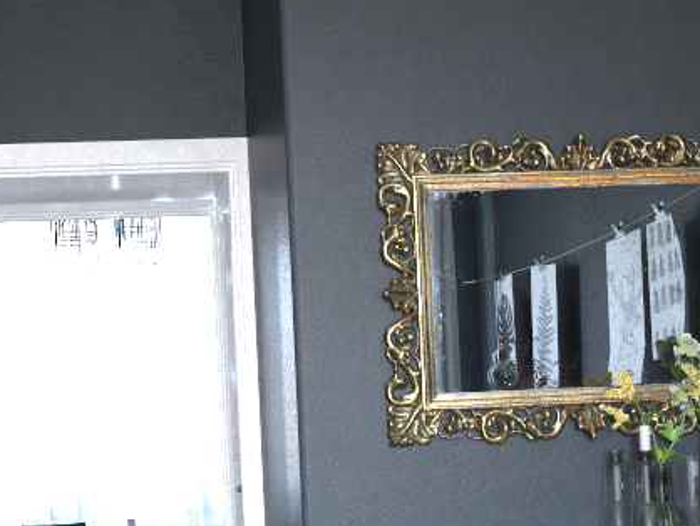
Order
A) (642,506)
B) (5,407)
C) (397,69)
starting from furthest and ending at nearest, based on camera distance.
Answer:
(5,407) → (397,69) → (642,506)

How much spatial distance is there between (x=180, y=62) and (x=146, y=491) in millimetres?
4813

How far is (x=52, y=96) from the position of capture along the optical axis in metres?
4.89

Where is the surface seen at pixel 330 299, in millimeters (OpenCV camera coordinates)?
(-50, 93, 3802)

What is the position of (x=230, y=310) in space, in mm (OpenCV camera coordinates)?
(-468, 186, 5802)

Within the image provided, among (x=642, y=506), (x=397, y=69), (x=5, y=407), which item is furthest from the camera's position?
(x=5, y=407)

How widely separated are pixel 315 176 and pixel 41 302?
579 centimetres

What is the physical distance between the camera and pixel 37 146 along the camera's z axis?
15.8ft

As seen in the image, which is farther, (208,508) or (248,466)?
(208,508)

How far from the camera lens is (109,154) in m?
4.86

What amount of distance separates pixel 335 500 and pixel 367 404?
0.26 metres

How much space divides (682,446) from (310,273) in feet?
3.50

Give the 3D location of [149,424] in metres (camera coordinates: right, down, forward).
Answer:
(-1.26, 1.01, 9.26)

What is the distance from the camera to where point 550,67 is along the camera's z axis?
3956 millimetres

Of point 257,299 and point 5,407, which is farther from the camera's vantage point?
point 5,407

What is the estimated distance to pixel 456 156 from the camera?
12.7ft

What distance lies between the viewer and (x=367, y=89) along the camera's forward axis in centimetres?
388

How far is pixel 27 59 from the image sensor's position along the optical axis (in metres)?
4.90

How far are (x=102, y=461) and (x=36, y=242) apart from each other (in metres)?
1.45

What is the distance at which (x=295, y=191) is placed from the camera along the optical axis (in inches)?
150

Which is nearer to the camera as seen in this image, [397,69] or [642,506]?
[642,506]

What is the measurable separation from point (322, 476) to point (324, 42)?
3.62 ft

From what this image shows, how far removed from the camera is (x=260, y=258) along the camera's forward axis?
4625 mm
